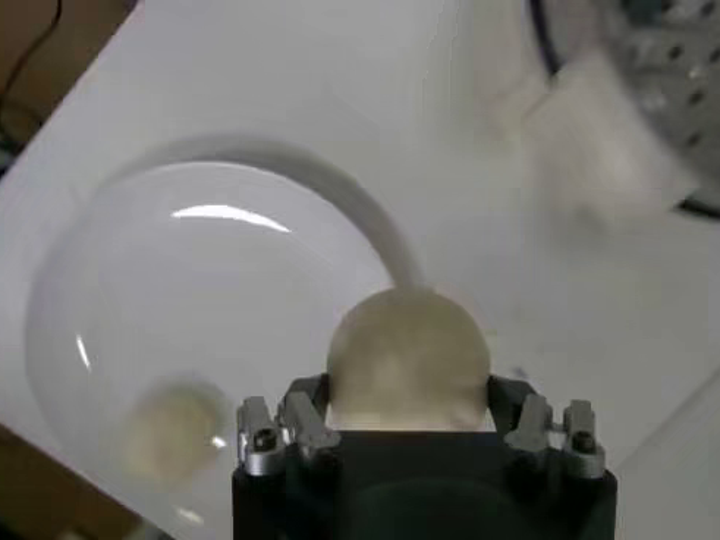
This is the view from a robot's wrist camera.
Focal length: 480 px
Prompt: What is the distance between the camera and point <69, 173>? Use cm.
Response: 40.7 centimeters

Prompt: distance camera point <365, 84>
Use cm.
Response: 39.5 centimeters

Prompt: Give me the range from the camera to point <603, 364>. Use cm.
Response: 44.7 centimeters

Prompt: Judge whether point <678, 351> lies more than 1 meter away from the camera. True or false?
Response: false

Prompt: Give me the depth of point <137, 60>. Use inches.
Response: 15.4 inches

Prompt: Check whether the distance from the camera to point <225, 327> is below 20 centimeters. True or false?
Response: false

